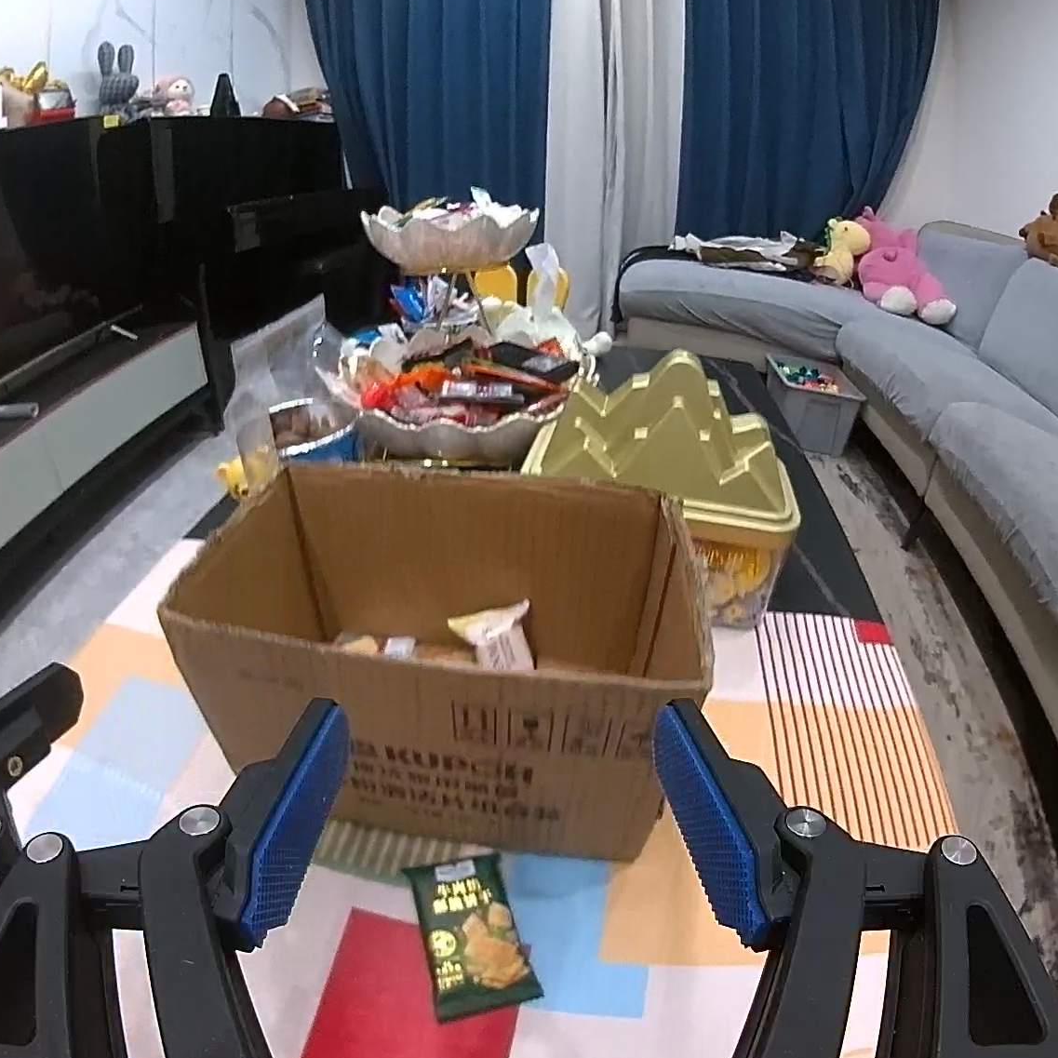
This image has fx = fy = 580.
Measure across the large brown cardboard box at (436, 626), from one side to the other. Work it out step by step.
Real size ≈ 19.9 cm
Edges: (413, 833), (454, 473)
Size in pixels = √((454 − 413)² + (833 − 473)²) = 362 px
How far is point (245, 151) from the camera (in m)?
1.602
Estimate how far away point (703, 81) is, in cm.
173.3
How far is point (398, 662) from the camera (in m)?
0.199
